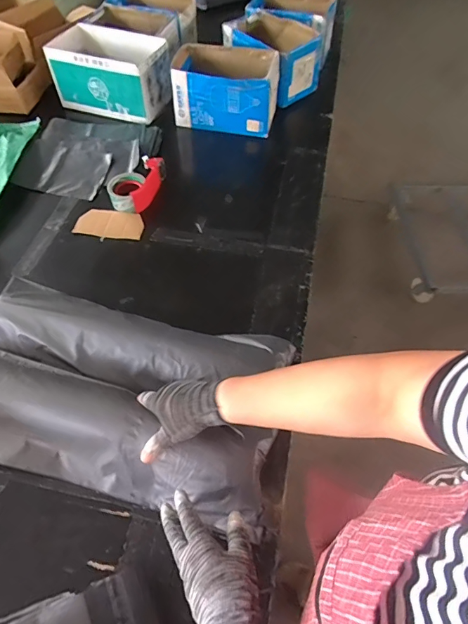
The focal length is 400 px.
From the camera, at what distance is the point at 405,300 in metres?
1.99

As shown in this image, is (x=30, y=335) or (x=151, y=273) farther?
(x=151, y=273)

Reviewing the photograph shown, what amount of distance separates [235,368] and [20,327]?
0.38 meters

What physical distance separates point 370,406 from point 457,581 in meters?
0.19

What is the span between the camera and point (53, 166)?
106.9cm

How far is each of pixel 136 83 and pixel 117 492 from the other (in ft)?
3.44

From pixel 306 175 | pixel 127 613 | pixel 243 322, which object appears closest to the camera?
pixel 127 613

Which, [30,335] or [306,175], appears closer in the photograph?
[30,335]

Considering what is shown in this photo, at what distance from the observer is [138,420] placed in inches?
22.83

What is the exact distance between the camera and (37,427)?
605mm

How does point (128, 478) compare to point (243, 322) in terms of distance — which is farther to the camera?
point (243, 322)

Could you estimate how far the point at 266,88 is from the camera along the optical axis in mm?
1067

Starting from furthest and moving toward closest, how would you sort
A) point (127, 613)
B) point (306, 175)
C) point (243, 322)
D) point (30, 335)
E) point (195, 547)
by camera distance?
point (306, 175)
point (243, 322)
point (30, 335)
point (127, 613)
point (195, 547)

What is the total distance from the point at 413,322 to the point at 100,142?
1585 mm

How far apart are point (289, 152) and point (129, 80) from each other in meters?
0.49

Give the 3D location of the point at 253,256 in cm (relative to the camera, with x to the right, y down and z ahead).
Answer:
(4.4, -12.6, 91.4)

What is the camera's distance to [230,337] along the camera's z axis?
28.66 inches

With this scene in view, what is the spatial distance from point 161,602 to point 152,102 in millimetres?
1223

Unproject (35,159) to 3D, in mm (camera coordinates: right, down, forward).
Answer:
(-531, -409, 1069)

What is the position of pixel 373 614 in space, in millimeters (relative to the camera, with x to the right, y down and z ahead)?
(85, 185, 245)

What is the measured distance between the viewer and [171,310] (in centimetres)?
88.5

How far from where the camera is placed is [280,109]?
1.33 m

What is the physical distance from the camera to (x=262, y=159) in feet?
3.96
